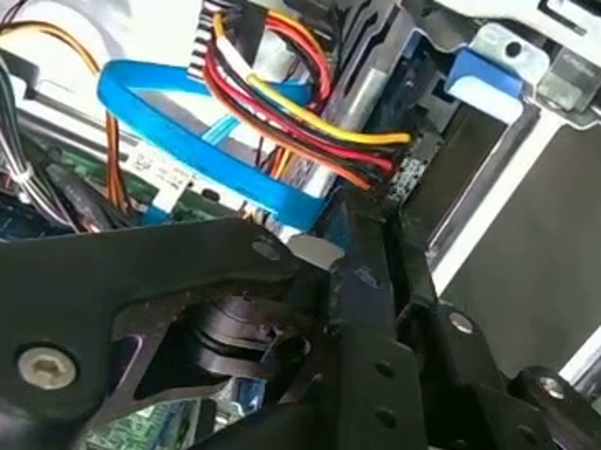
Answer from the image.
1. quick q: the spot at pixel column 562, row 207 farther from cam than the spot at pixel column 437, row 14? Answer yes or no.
yes
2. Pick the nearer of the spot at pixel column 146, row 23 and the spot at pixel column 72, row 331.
spot at pixel column 72, row 331
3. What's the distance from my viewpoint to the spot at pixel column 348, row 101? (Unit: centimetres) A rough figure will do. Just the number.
16
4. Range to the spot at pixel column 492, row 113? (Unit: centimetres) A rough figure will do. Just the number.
14
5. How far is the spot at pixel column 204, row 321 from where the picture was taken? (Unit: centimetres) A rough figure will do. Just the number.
11
